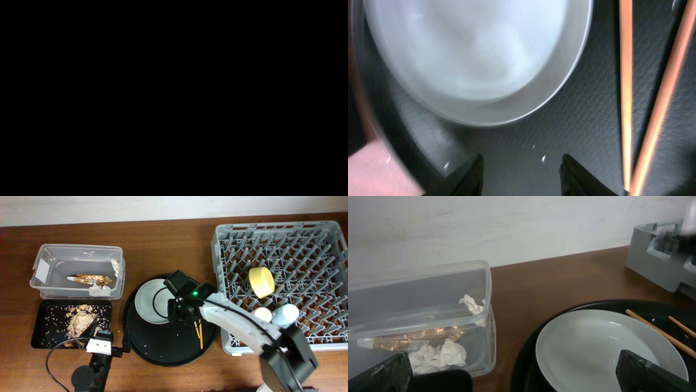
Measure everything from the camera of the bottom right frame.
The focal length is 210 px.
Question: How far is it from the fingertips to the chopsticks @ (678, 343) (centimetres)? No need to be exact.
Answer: 33 cm in a straight line.

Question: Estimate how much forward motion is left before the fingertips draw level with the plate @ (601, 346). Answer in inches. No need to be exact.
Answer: 7 in along the approach axis.

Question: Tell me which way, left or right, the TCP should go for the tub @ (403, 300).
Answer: It's left for the tub @ (403, 300).

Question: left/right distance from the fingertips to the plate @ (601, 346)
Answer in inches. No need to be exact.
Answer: 5 in right, more or less.

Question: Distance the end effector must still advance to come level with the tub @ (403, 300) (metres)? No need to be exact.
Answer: About 0.30 m, forward only.

